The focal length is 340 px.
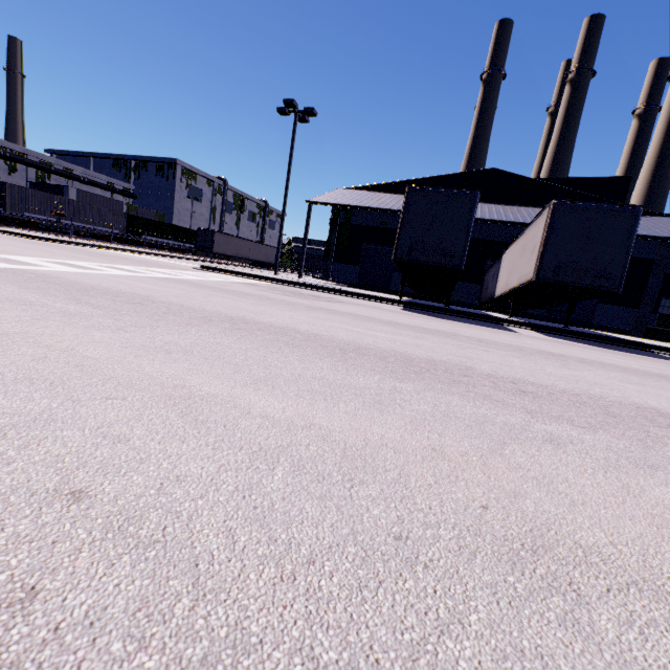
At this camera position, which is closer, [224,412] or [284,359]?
[224,412]

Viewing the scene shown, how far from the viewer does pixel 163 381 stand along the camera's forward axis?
6.98 feet

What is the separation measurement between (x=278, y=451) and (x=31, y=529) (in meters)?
0.84

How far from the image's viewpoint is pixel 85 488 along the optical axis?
112 centimetres

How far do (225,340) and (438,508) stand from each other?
2692mm

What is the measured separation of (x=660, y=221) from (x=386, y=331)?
2608 cm

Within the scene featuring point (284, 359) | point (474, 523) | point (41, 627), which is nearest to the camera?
point (41, 627)

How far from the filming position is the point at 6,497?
103cm

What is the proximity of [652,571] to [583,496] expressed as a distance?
1.39ft

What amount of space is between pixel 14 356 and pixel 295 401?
5.96 feet

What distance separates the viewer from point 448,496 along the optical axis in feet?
4.63

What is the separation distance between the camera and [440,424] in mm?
2176

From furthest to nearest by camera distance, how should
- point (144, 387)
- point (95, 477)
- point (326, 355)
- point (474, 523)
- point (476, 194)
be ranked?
1. point (476, 194)
2. point (326, 355)
3. point (144, 387)
4. point (474, 523)
5. point (95, 477)

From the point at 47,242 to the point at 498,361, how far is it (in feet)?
86.7

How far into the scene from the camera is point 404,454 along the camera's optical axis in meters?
1.70

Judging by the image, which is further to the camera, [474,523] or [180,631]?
[474,523]

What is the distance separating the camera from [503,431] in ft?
7.31

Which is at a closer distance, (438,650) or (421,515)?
(438,650)

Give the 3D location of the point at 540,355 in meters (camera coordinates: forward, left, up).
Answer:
(6.32, -3.88, -0.39)

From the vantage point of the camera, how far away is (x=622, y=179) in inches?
922

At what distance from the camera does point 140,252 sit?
2803cm

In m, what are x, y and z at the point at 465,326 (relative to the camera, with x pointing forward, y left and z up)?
(10.09, -3.93, 0.27)

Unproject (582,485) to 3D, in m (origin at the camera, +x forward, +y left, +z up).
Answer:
(1.70, -1.25, -0.76)
